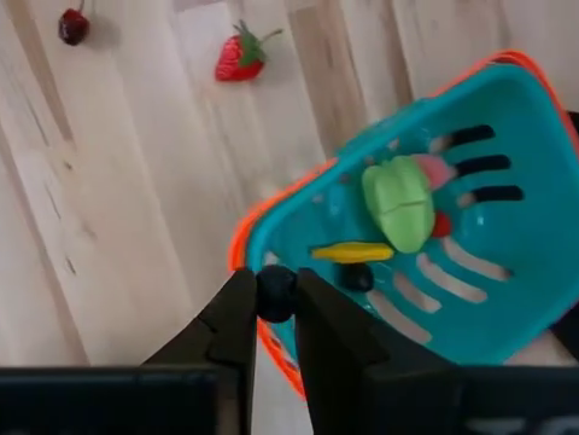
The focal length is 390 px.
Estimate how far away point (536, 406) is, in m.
0.04
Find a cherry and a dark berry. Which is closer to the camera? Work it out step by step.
Cherry: at (75, 23), depth ~ 25.7 cm
Dark berry: at (275, 278), depth ~ 10.1 cm
Compare the depths: 10.1 < 25.7
Answer: dark berry
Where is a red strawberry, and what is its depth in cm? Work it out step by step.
Position in the image: (244, 56)
Edges: (225, 42), (264, 62)
Size in the image = sqrt((264 - 225)**2 + (62 - 42)**2) = 44 px
Real size ~ 3.1 cm
Distance = focal length * real size / size in the image = 390 * 3.1 / 44 = 27.5 cm
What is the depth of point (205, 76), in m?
0.29
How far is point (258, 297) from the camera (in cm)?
10.0
